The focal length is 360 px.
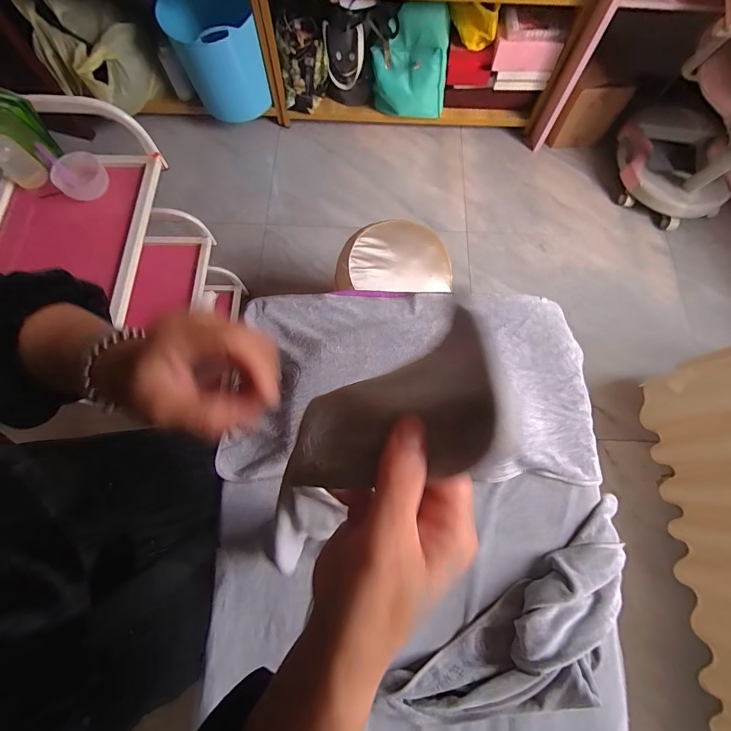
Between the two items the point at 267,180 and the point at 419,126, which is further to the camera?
the point at 419,126

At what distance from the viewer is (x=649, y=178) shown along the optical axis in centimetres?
148.7

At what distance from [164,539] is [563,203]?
190.9 cm

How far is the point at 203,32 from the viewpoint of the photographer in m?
1.248

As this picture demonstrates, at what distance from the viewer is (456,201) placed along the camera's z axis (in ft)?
5.270

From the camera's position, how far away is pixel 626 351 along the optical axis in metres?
1.432

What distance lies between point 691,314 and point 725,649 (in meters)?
1.124

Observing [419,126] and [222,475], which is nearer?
[222,475]

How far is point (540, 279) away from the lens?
1512mm

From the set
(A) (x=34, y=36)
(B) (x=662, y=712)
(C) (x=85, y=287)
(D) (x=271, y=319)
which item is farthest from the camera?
(A) (x=34, y=36)

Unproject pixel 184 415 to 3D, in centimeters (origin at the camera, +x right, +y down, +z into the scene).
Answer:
(-10.4, 2.9, 20.7)

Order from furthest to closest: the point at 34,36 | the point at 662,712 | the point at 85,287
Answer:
the point at 34,36 > the point at 662,712 > the point at 85,287

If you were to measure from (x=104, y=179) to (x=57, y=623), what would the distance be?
0.875 metres

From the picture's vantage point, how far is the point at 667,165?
1.529 meters

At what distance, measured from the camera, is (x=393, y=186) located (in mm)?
1691

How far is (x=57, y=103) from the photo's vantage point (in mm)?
716

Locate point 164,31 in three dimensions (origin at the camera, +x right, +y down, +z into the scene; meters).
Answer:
(-0.744, -1.239, 1.345)

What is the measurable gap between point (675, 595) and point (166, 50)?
2.685 meters

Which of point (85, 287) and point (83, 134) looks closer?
point (85, 287)

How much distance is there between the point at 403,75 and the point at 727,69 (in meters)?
1.097

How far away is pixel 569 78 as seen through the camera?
4.711ft

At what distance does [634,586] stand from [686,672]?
9.32 inches

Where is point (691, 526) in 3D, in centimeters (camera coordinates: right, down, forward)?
(101.8, 50.2, 113.4)
